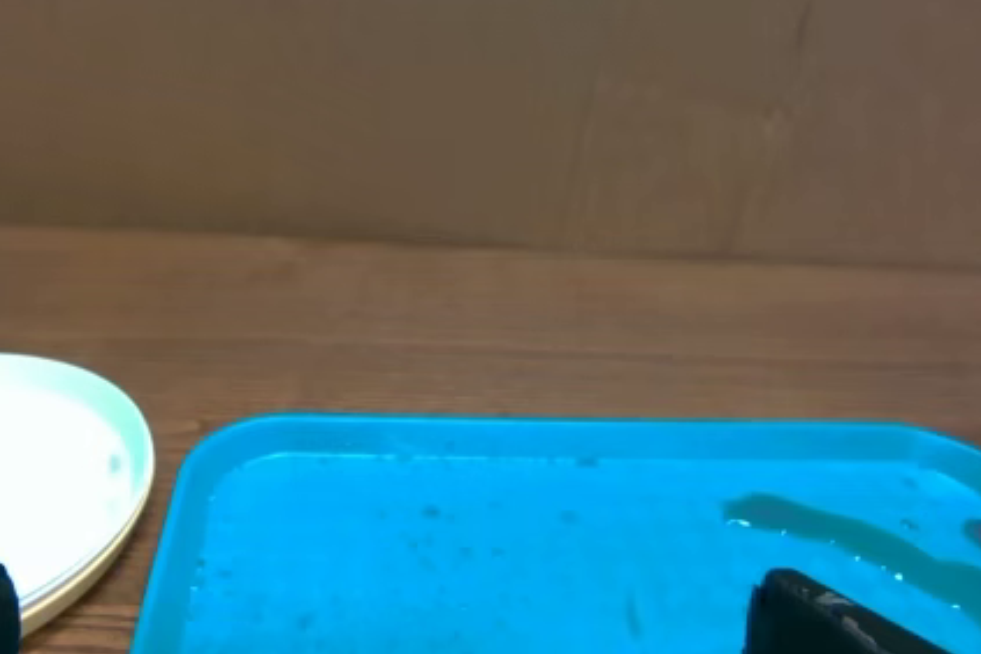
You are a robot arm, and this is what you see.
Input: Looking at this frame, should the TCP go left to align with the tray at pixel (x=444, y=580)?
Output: No.
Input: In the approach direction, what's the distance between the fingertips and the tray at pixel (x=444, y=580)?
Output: 163 millimetres.
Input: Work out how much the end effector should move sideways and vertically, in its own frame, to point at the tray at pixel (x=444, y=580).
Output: 25 millimetres right, then 154 millimetres down.
